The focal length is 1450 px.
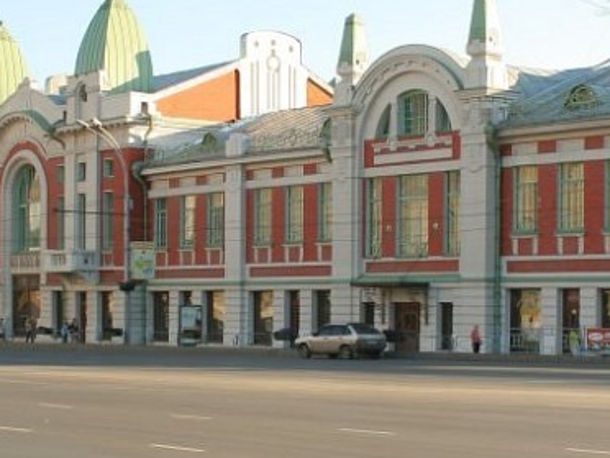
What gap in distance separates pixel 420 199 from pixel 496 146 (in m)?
4.57

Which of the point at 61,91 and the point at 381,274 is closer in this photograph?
the point at 381,274

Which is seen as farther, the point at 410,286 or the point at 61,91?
the point at 61,91

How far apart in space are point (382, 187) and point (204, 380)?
26551 mm

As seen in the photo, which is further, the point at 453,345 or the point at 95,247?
the point at 95,247

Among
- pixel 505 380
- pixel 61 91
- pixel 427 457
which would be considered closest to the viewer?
pixel 427 457

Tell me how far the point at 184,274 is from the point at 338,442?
53.2 meters

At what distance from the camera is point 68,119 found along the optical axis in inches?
3084

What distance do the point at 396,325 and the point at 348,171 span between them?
6941 millimetres

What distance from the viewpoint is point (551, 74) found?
62372mm

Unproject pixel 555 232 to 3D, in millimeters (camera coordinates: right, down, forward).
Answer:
(9356, 119, 54079)

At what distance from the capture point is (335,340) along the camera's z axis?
56290 mm

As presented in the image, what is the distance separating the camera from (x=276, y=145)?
66.8 metres

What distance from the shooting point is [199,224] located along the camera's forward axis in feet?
234

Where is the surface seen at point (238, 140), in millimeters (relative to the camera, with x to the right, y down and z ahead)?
(-3080, -4115, 68403)

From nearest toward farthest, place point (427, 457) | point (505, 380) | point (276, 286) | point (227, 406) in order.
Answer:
point (427, 457) < point (227, 406) < point (505, 380) < point (276, 286)

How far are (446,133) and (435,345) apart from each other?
8492 mm

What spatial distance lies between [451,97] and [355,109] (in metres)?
5.57

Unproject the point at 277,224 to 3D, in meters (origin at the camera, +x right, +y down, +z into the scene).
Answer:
(-1.22, -0.21, 66.54)

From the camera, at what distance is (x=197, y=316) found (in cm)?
7006

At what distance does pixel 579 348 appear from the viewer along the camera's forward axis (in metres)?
52.1

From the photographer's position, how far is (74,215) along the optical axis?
7689 cm

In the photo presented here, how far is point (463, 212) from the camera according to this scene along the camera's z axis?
5689 centimetres
